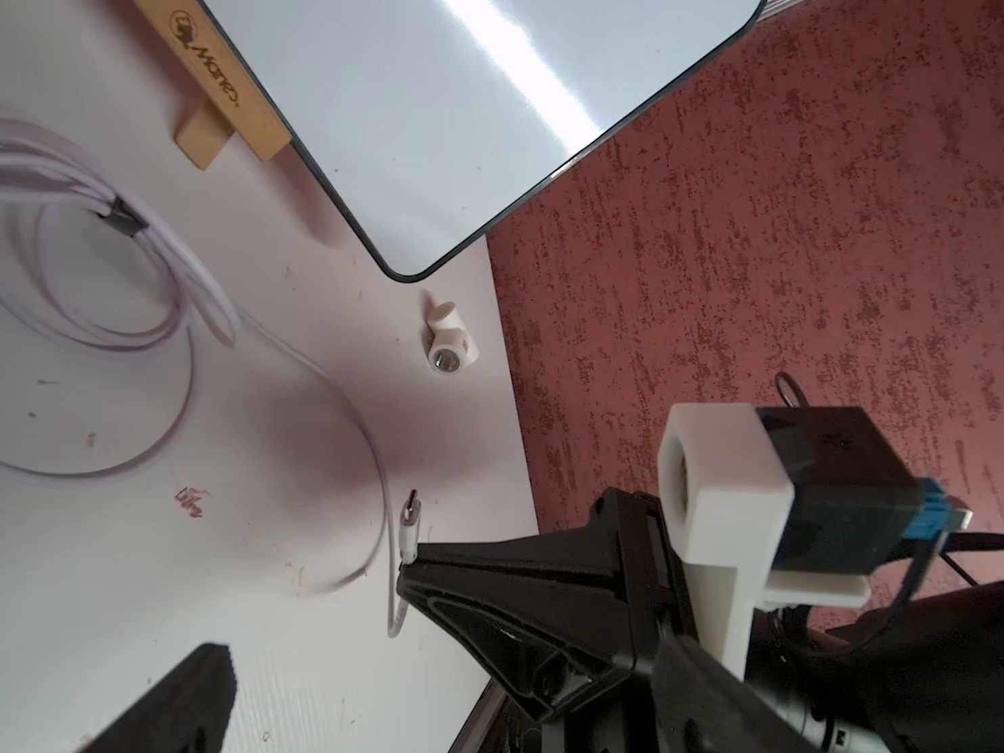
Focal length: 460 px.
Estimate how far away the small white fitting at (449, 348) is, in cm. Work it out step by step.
Physical size ≈ 6.6 cm
Endpoints: (430, 312), (461, 369)
Size in pixels = √((461 − 430)² + (369 − 312)²) = 65 px
Distance = focal length × physical size / size in pixels = 460 × 6.6 / 65 = 46.7 cm
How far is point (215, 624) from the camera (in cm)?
21.8
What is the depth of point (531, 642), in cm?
17.9
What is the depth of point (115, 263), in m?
0.205
